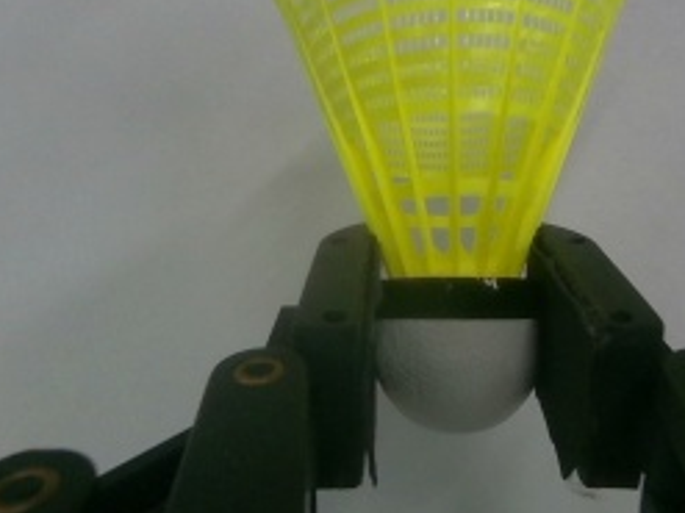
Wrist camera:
<question>Any idea how far point column 361, row 126 is from the shuttlecock located at column 458, row 84?</question>
<answer>0.5 in.</answer>
<question>Any idea how far point column 37, row 270 is from point column 336, row 31?
[A] 2.7 in
[B] 3.9 in</question>
<answer>[B]</answer>
<question>Any idea how far point column 517, row 442 is from point column 73, row 375?
[A] 12.8 in
[B] 5.8 in
[C] 8.6 in
[D] 3.9 in</question>
<answer>[D]</answer>
<question>Any idea how far point column 275, row 90 is from point column 392, row 500?
[A] 2.5 in
[B] 4.2 in</question>
<answer>[B]</answer>
